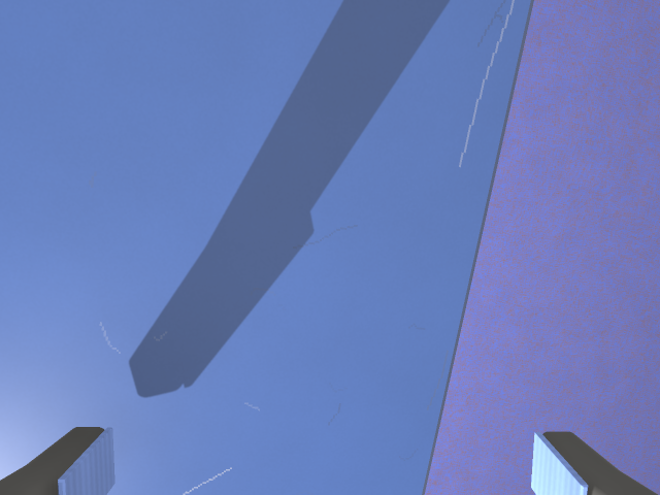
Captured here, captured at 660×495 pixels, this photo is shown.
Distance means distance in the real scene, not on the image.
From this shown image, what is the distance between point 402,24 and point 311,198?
0.05m

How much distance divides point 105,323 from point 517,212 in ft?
3.33

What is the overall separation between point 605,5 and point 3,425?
3.872ft

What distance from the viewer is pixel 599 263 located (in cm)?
107.5

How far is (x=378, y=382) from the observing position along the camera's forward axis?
5.41 inches

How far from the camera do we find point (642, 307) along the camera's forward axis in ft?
3.67

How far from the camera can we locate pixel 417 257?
0.429ft

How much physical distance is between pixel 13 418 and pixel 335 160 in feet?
0.36

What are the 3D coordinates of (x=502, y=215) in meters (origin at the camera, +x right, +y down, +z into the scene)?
(0.377, -0.071, 1.014)

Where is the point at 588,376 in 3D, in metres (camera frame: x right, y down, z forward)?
(0.632, 0.316, 1.138)

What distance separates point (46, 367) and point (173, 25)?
0.305 ft

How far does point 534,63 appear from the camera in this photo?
0.95m

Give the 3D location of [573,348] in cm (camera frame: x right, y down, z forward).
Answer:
(58.4, 24.1, 111.4)

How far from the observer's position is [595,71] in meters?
0.97

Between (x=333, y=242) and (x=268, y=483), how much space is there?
7.6 centimetres

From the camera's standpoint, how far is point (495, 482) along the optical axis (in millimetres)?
1166

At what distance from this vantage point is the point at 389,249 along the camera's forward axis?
12.9cm

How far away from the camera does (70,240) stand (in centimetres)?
11.6
